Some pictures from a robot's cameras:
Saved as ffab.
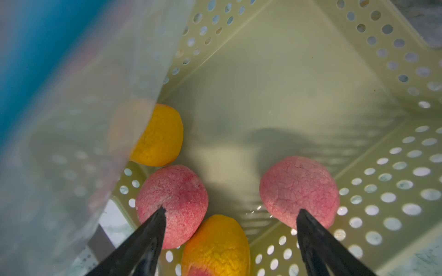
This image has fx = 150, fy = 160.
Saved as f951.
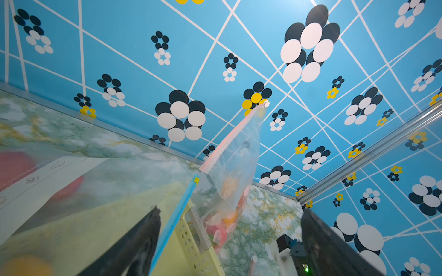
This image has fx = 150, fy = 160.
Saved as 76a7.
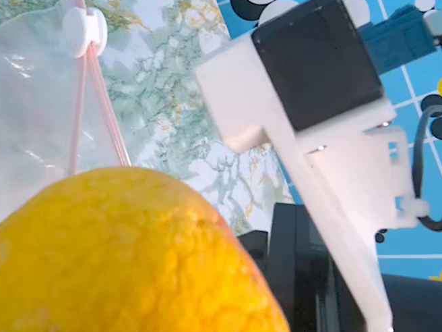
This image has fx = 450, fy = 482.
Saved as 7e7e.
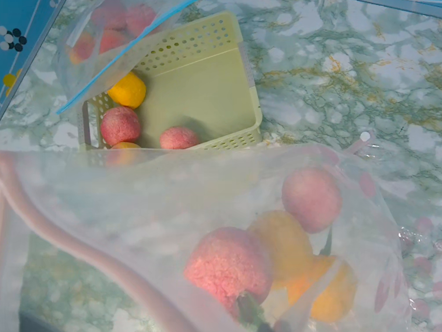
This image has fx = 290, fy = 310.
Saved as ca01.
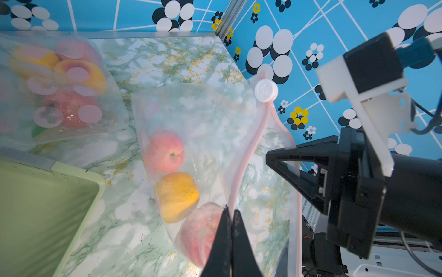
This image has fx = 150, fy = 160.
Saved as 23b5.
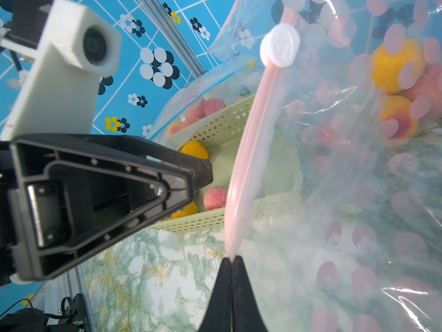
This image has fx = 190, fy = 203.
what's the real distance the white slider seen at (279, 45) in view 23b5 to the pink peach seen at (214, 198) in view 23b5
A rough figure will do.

~0.26 m.

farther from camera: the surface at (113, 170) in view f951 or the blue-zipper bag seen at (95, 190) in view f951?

The surface at (113, 170) in view f951.

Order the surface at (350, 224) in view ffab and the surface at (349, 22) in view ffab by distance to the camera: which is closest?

The surface at (350, 224) in view ffab.

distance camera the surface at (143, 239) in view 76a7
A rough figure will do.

~0.08 m.

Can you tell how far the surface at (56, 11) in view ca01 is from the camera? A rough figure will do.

~0.33 m.

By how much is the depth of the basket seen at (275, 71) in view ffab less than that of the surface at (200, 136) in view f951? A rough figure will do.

0.36 m.

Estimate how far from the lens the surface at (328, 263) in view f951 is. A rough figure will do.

~0.07 m.

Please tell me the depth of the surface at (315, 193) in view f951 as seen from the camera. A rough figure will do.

~0.79 m.

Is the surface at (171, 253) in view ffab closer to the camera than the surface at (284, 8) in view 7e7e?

Yes.

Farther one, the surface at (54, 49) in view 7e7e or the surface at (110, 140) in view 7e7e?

The surface at (54, 49) in view 7e7e.

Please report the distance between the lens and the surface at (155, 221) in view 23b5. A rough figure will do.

~0.10 m.

